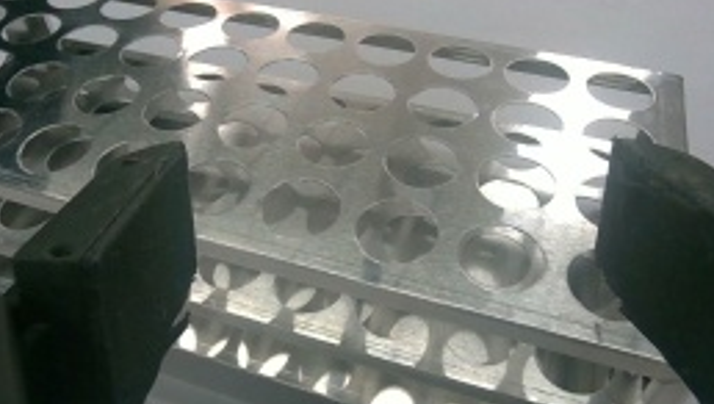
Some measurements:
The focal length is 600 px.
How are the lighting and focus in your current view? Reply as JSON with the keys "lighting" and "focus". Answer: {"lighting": "bright glare and reflections on the metal, with the gripper fingers dark", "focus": "somewhat soft"}
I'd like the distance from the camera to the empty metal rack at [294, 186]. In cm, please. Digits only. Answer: 14.5
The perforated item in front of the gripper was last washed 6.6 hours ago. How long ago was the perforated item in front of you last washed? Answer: 6.6 hours ago
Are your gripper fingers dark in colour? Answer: Yes, both fingers are dark.
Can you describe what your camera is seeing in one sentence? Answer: A shiny metal rack with rows of round holes sits on a pale surface, with two dark gripper fingers in the foreground.
